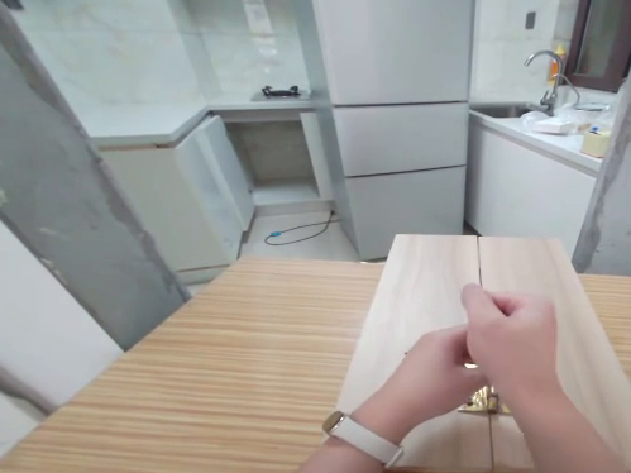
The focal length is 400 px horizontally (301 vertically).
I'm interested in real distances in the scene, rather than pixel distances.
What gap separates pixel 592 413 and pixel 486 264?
14.05 inches

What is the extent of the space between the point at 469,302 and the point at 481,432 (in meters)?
0.218

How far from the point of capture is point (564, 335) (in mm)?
450

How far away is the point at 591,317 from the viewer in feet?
1.522

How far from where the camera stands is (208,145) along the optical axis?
203.8 cm

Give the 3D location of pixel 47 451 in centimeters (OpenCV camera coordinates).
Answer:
(-25.9, 29.4, 50.5)

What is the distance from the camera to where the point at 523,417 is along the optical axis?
0.232 m

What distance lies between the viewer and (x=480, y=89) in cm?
230.9

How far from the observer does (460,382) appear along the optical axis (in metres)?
0.298

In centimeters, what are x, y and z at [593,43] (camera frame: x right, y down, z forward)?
(129.2, -125.1, 165.1)

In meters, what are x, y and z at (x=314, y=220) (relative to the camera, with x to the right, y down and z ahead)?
(0.008, -0.125, 2.541)

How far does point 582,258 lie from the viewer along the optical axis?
2.835 ft

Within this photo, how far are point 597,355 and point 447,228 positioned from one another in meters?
1.438

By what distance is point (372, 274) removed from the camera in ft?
2.263

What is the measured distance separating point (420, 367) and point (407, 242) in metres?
0.483

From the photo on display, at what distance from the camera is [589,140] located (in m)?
0.941

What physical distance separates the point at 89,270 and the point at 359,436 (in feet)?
1.564
